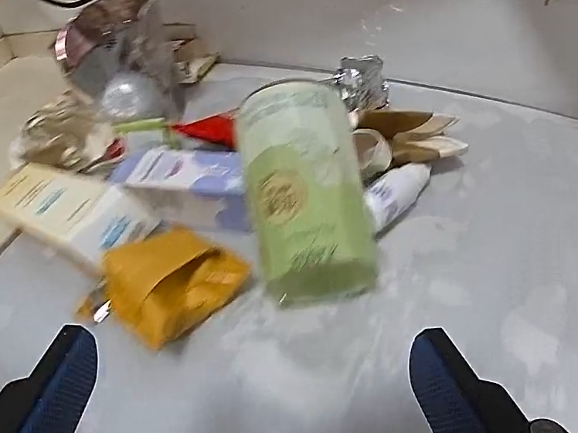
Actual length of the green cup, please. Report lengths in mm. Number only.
119
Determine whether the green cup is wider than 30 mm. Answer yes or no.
Yes.
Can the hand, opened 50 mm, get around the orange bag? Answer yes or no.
No.
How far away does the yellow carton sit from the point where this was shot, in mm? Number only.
290
